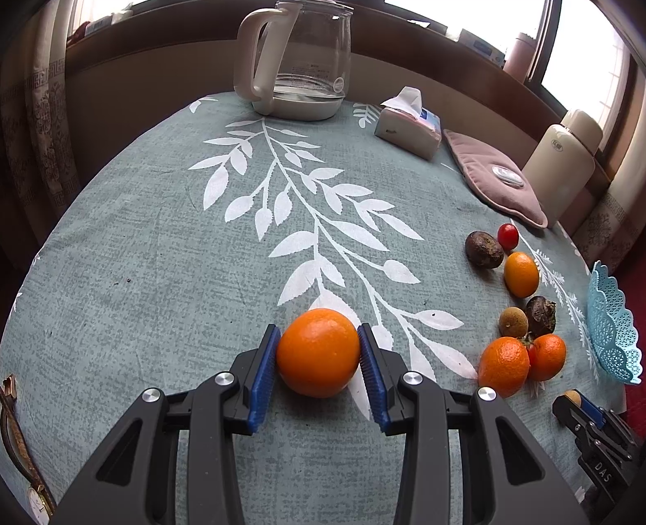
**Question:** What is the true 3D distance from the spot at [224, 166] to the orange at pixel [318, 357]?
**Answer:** About 179 millimeters.

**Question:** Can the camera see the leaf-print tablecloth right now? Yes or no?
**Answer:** yes

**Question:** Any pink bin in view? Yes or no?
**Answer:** no

